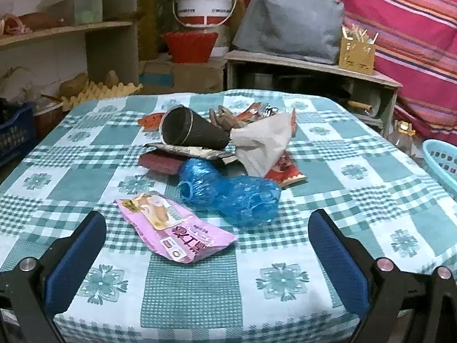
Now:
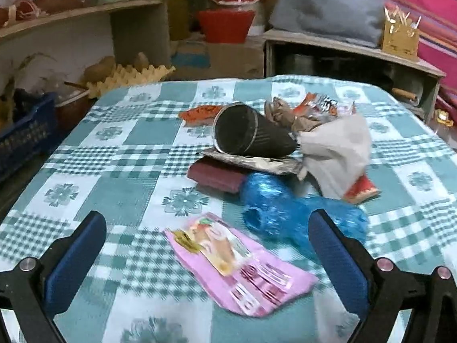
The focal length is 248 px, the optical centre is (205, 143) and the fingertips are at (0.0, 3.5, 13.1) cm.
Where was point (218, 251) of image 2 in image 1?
[155, 213]
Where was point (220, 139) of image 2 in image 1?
[164, 134]
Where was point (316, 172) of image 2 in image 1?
[244, 159]
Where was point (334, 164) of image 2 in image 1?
[258, 152]
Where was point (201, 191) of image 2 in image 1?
[149, 177]
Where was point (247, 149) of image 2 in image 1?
[185, 140]
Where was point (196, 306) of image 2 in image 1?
[137, 257]
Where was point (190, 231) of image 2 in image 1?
[135, 200]
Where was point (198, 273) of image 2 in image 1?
[137, 226]
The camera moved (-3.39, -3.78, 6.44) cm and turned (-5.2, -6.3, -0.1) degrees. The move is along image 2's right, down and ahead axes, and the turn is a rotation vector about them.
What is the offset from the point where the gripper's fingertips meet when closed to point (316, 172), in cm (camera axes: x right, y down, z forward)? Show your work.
In image 1: (244, 159)
Lens distortion: too large to triangulate
Depth ≈ 24.5 cm
Right of the camera ≈ 11.8 cm
Down from the camera ≈ 3.0 cm
Offset = (right, down, depth) − fingertips = (11.8, 3.0, 24.5) − (0.0, 3.5, 13.1) = (11.8, -0.5, 11.4) cm
Would closing now pinch that exact spot? no
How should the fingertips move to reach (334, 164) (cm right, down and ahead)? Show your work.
In image 1: (258, 152)
Lens distortion: too large to triangulate
Depth ≈ 22.6 cm
Right of the camera ≈ 13.0 cm
Down from the camera ≈ 2.1 cm
Offset = (right, down, depth) − fingertips = (13.0, 2.1, 22.6) − (0.0, 3.5, 13.1) = (13.0, -1.4, 9.5) cm
Would closing now pinch that exact spot? no
